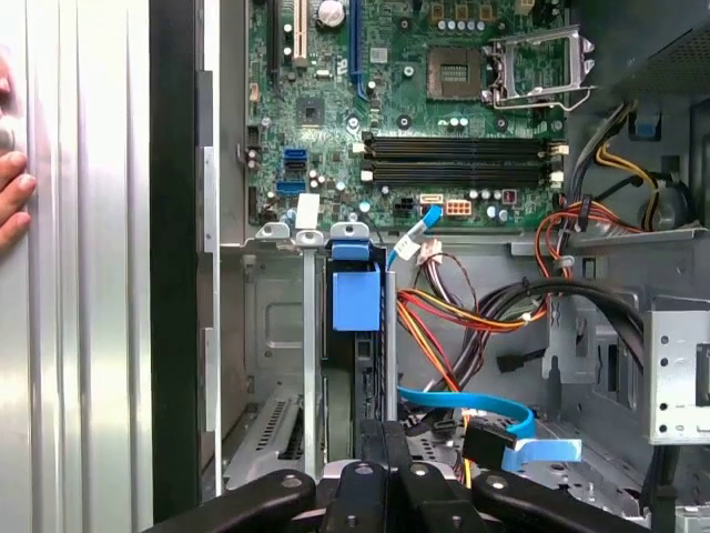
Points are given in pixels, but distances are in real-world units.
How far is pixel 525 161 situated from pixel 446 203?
7.1cm

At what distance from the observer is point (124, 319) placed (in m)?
0.36

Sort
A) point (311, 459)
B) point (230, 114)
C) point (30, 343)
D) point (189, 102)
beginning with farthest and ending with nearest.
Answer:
point (30, 343), point (230, 114), point (311, 459), point (189, 102)

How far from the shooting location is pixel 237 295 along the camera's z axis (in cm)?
32.4

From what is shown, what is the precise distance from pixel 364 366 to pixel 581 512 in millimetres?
117

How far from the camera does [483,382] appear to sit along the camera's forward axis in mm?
360

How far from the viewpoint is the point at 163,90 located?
7.03 inches

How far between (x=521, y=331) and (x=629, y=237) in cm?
12.5

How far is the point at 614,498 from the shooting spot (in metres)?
0.22

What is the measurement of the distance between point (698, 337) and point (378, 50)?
279 millimetres

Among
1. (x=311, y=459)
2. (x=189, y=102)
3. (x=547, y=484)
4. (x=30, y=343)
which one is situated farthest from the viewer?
(x=30, y=343)

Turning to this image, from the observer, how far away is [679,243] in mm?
221

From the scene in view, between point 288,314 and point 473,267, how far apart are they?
0.15 m

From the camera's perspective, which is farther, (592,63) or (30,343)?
(30,343)

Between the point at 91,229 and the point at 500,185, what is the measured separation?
32.7cm

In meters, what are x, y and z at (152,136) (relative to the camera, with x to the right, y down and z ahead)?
(-0.082, -0.057, 0.179)

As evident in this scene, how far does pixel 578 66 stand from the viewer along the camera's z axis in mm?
313

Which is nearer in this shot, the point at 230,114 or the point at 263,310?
the point at 230,114

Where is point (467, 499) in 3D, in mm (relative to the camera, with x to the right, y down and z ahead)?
(28, 54, 105)

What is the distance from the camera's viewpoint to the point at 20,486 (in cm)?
35.9

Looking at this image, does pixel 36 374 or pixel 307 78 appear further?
pixel 36 374

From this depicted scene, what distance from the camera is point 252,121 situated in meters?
0.33

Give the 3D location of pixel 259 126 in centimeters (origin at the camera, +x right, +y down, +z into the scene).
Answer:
(-7.0, -11.1, 32.6)
